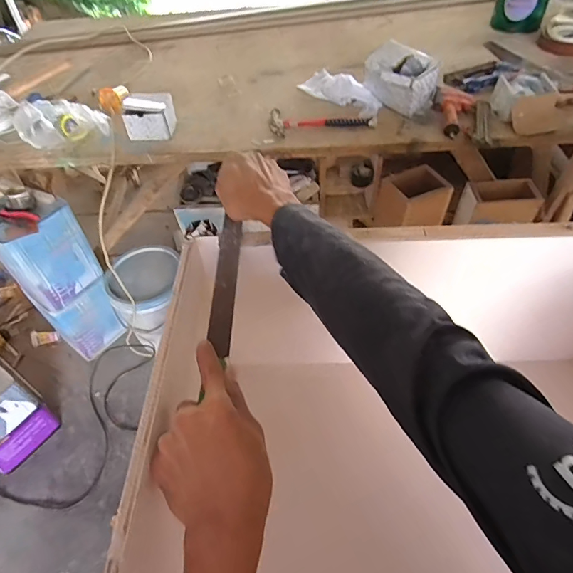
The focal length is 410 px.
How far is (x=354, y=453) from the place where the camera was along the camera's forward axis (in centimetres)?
64.7

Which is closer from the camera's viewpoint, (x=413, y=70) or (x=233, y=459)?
(x=233, y=459)

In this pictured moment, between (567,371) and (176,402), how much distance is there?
61.4 centimetres

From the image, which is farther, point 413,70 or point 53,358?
point 53,358

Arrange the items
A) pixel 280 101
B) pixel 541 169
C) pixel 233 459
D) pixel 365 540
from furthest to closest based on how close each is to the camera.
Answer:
1. pixel 541 169
2. pixel 280 101
3. pixel 365 540
4. pixel 233 459

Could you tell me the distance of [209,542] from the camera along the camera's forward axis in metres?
0.281

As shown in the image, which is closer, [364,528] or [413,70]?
[364,528]

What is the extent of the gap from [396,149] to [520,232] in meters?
0.823

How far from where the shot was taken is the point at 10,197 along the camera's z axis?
1.226 m

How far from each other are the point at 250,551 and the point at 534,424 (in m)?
0.205

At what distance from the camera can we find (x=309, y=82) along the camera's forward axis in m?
1.426

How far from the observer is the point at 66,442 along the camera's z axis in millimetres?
1460

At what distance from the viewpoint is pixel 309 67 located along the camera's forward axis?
1.497 m

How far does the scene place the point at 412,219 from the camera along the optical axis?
1.259 metres

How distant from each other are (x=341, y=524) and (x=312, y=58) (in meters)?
1.494

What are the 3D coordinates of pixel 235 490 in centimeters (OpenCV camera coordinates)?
(-3.7, 14.8, 30.0)

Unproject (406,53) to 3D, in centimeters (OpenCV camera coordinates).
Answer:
(35.5, -69.1, 122.9)

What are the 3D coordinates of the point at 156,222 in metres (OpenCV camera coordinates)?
(-0.671, -0.330, 2.110)

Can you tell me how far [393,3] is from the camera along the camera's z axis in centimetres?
182.9

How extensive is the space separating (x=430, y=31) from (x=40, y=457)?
2180 millimetres

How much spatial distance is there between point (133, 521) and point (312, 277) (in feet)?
0.802

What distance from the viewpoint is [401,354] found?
316 millimetres

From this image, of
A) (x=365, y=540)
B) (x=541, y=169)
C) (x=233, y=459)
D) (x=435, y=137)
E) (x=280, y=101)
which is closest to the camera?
(x=233, y=459)
